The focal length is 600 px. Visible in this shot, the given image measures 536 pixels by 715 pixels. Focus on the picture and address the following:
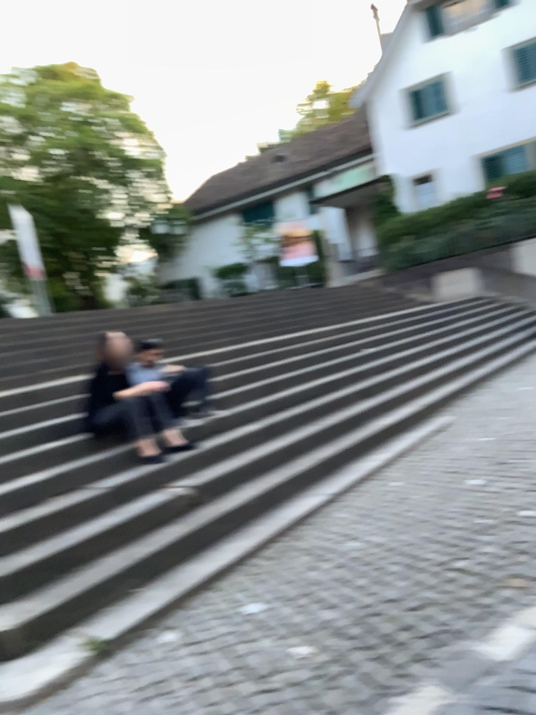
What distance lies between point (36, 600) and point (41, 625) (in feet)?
0.46

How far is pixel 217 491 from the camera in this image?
177 inches

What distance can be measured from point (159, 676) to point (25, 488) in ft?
6.37

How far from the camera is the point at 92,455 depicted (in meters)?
4.64

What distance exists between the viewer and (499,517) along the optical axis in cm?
360

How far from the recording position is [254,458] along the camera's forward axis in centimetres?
498

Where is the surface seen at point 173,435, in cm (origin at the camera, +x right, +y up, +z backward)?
(-78, -71, -500)

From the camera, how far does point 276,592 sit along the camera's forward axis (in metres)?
3.14

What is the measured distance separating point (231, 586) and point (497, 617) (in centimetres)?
139

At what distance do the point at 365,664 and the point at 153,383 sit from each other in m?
3.00

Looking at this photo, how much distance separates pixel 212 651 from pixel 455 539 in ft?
4.97

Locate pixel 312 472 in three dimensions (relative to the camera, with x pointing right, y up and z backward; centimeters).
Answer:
(38, -100, -491)

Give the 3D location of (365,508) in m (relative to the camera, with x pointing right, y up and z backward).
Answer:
(0.69, -1.10, -4.18)

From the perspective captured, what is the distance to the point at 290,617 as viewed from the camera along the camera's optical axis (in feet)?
9.37

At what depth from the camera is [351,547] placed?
354 centimetres

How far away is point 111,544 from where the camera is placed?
3.61 meters

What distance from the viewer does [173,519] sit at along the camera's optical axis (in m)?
4.01
